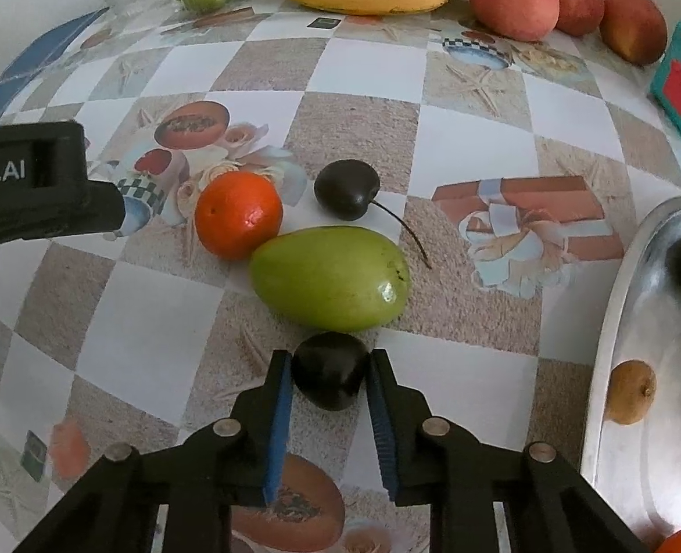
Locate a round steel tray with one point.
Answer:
[612, 334]

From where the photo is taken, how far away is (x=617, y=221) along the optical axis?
5.70 inches

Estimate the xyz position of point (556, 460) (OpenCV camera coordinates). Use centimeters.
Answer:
(4.6, 3.9, 5.8)

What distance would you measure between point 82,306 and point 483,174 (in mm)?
211

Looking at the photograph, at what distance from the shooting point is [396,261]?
0.117 m

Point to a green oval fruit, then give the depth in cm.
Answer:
(330, 276), 11.2 cm

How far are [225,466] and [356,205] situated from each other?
4.25 inches

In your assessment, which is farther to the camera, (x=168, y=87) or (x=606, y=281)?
(x=168, y=87)

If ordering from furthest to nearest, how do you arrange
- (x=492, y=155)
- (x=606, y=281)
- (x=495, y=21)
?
(x=495, y=21)
(x=492, y=155)
(x=606, y=281)

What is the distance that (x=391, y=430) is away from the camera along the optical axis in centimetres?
7.6

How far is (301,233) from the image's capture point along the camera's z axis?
120mm

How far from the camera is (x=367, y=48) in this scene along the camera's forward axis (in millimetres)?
201

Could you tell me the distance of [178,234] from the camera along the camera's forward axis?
15.9 cm

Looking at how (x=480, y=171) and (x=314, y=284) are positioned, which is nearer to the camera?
(x=314, y=284)

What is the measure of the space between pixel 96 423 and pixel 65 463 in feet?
0.109

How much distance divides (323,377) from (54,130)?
0.098 m

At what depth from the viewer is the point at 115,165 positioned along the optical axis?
18.3 cm

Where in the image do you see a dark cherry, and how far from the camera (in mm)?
(330, 375), 106 mm

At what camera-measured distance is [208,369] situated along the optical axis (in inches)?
5.22

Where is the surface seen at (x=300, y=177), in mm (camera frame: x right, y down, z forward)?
(-19, -47, 165)
